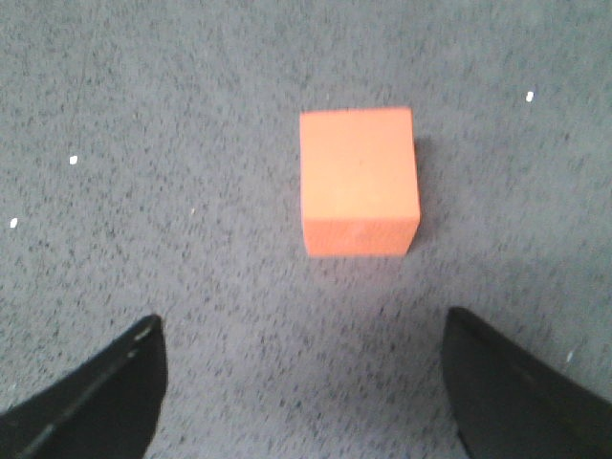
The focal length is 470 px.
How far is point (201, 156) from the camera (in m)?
0.321
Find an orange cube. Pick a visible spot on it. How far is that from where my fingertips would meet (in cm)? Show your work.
Where the fingertips would meet: at (314, 347), depth: about 11.7 cm
Orange cube: at (360, 191), depth: about 23.7 cm
Forward = object depth - fingertip depth = 23.7 - 11.7 = 12.0 cm
Right of the fingertips: about 2.6 cm
Down from the fingertips: about -4.5 cm
Straight-line distance = sqrt(forward^2 + right^2 + down^2) = sqrt(12.0^2 + 2.6^2 + (-4.5)^2) = 13.1 cm
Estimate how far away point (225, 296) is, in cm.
28.1
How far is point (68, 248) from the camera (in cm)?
30.0
